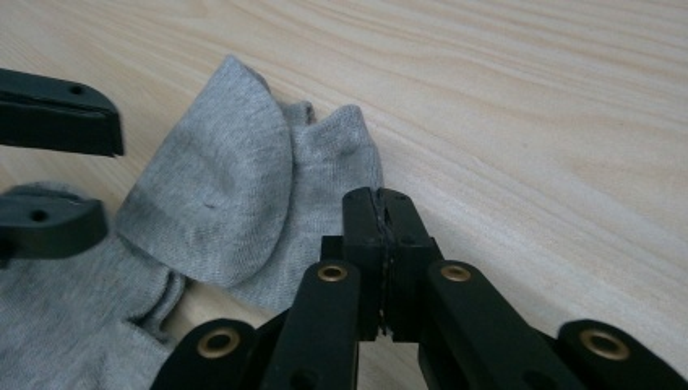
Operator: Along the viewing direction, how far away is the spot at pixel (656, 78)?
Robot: About 5.1 inches.
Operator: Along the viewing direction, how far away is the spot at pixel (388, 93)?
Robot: About 6.0 inches.
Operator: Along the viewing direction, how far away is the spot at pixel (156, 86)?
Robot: About 7.3 inches.
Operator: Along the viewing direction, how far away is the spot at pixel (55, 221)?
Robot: About 3.2 inches.
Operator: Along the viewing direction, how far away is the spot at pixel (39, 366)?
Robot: About 4.3 inches.
